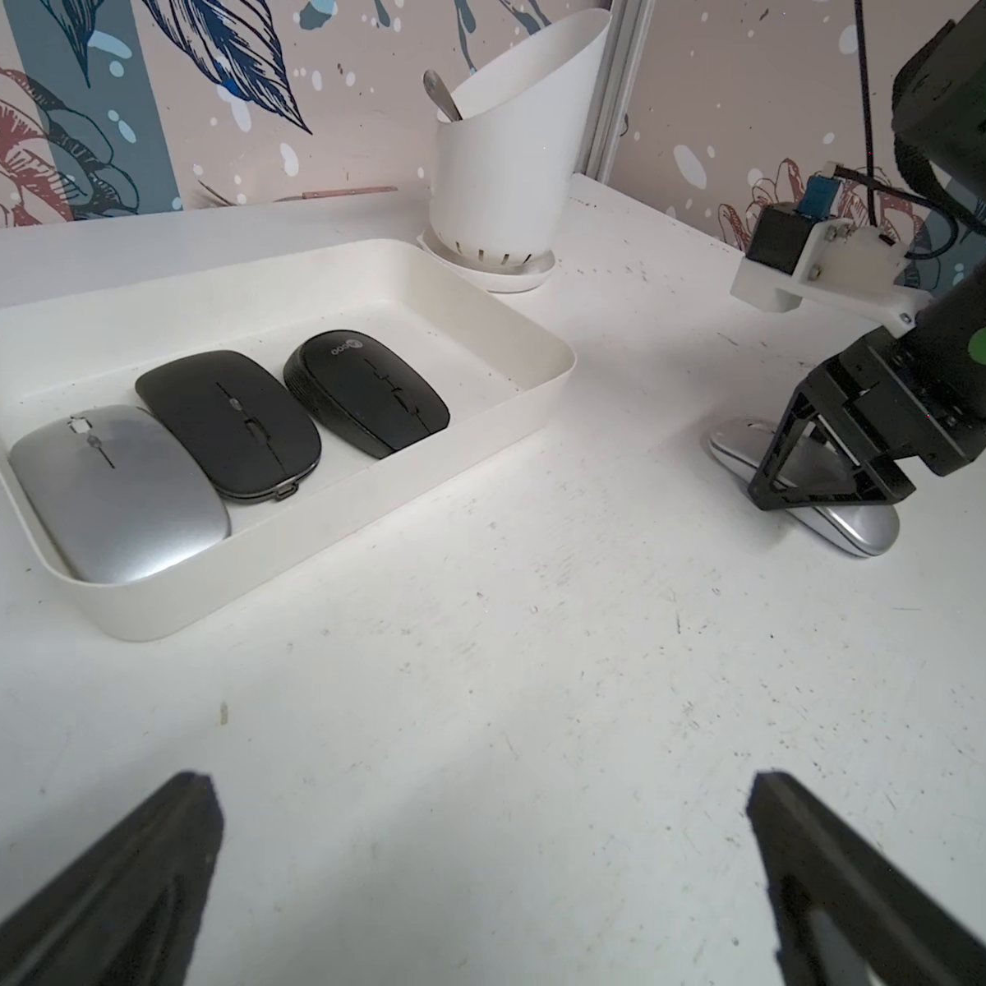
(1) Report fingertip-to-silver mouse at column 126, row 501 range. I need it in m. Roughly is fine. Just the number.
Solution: 0.19
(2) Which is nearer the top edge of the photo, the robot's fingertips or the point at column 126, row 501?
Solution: the point at column 126, row 501
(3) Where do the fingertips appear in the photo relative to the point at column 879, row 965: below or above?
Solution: above
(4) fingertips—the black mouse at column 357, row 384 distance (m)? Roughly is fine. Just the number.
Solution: 0.24
